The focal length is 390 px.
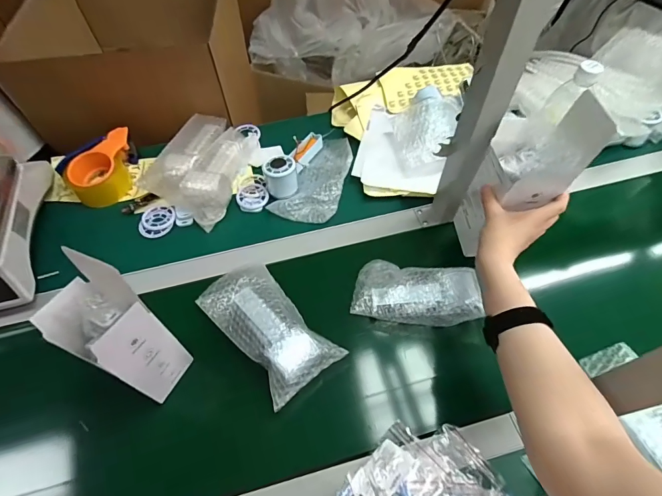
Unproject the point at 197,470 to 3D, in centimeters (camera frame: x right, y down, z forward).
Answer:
(-21.9, 36.5, 63.6)

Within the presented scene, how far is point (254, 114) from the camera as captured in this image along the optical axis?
1.172 m

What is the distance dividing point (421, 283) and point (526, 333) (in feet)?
0.610

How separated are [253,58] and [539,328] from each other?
57.68 inches

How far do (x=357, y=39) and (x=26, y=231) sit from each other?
130.1 cm

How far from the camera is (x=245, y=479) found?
0.674 meters

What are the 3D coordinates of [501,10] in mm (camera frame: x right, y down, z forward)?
(171, -238, 388)

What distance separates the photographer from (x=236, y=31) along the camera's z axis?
1.029 metres

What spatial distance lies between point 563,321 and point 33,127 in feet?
3.291

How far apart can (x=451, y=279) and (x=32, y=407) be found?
86.0 centimetres

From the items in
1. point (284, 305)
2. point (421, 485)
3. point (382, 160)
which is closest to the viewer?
point (421, 485)

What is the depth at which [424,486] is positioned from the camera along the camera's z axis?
452 mm

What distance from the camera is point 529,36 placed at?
39.8 centimetres

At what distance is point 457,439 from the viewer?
488mm

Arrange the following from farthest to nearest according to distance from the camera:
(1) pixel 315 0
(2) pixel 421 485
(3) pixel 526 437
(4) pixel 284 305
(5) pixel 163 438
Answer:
1. (1) pixel 315 0
2. (5) pixel 163 438
3. (4) pixel 284 305
4. (2) pixel 421 485
5. (3) pixel 526 437

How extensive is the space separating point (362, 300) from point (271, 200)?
0.849 ft

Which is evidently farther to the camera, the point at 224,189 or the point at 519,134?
the point at 224,189

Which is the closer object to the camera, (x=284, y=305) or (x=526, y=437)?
(x=526, y=437)

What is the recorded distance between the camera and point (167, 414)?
0.632 metres

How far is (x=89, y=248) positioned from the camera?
66.0 centimetres

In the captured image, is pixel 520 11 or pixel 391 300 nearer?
pixel 520 11

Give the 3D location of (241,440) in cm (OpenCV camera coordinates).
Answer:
(-16.1, 34.7, 69.9)

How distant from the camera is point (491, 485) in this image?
0.456 m
